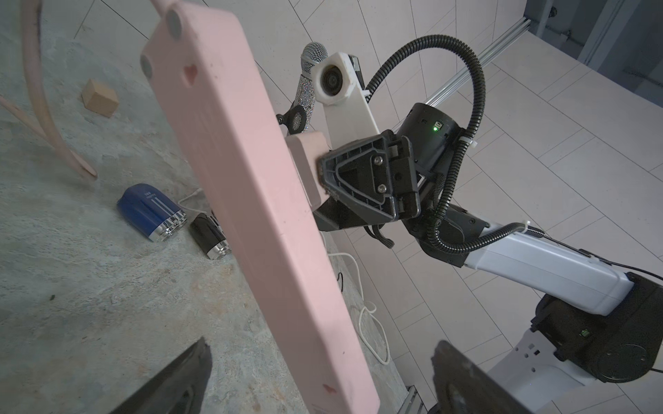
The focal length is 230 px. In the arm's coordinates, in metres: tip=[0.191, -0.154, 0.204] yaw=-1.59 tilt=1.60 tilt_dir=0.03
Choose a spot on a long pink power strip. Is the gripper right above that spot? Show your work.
Long pink power strip: at (197, 59)
Where the gripper would land: below the image
Gap right in the image ≈ -0.106 m
Gap up in the image ≈ 0.032 m
Image right, in the arm's axes = (cos(yaw), sin(yaw)) = (cos(-1.59), sin(-1.59)) = (-0.019, -1.000)
Image up, in the arm's axes = (-sin(yaw), cos(yaw)) = (1.000, -0.019)
Move = gap right * image right + gap up * image up = -0.106 * (-0.019, -1.000) + 0.032 * (1.000, -0.019) = (0.034, 0.105) m
New position = tip + move = (0.191, -0.154) + (0.034, 0.105) = (0.225, -0.049) m
Length of the move = sqrt(0.034^2 + 0.105^2) = 0.110 m
Lined up (within 0.02 m)? 0.110 >= 0.02, so no
